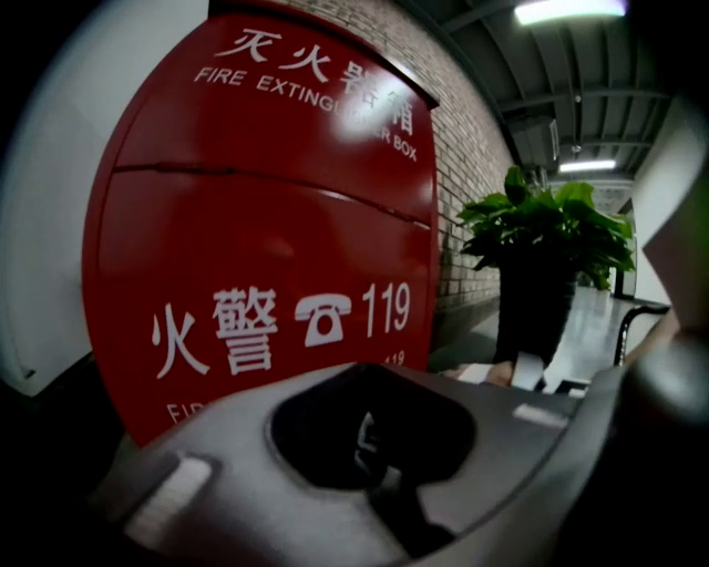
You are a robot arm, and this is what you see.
Is the spot at 421,251 nearer to the camera than the spot at 221,254, or the other way round? -> The spot at 221,254.
distance camera the spot at 307,161
Roughly is fine. Don't use digits. -> Eleven centimetres.
What is the depth value of the spot at 369,299? Roughly is fine. Don't use digits. -> Fifteen centimetres.
Is the spot at 393,212 less than 20 centimetres away from where the picture was taken? Reply YES or NO. -> YES.
If I drew a straight line from the spot at 307,161 to the spot at 487,271, how long would it be? Roughly is fine. Don't use digits. -> One hundred twenty-five centimetres.
Looking at this photo, what's the depth of the spot at 455,326? Roughly is fine. Don't use digits. -> Sixty-nine centimetres.
